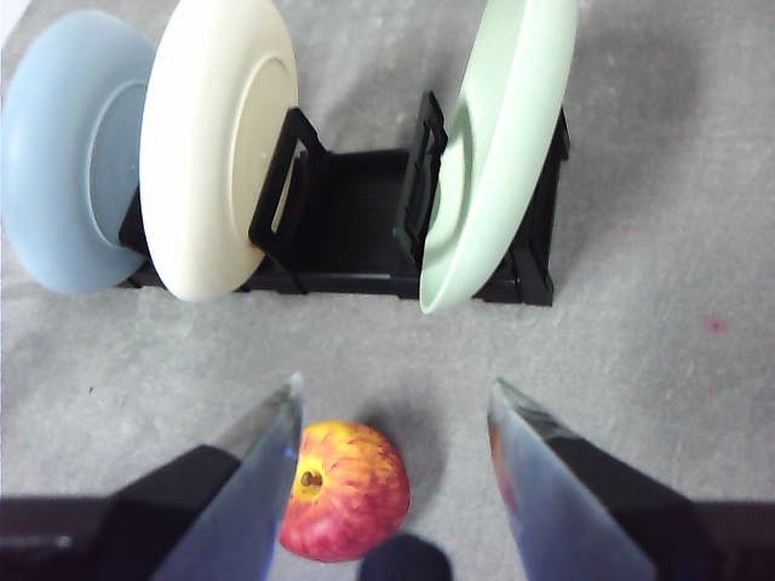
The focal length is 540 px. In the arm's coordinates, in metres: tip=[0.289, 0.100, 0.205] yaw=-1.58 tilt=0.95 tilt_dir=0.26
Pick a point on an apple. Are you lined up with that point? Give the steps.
Apple: at (343, 489)
Where the gripper would land if lowered vertically: (522, 510)
Offset right in the image: about -0.077 m
Offset up in the image: about 0.005 m
Image right, in the arm's axes = (cos(yaw), sin(yaw)) = (cos(-1.58), sin(-1.58)) = (-0.009, -1.000)
Image up, in the arm's axes = (-sin(yaw), cos(yaw)) = (1.000, -0.009)
Move = offset right * image right + offset up * image up = -0.077 * (-0.009, -1.000) + 0.005 * (1.000, -0.009) = (0.006, 0.077) m
Goal = tip + move = (0.289, 0.100) + (0.006, 0.077) = (0.295, 0.177) m
Distance to move = sqrt(0.006^2 + 0.077^2) = 0.077 m
Lined up (within 0.02 m)? 0.077 >= 0.02, so no
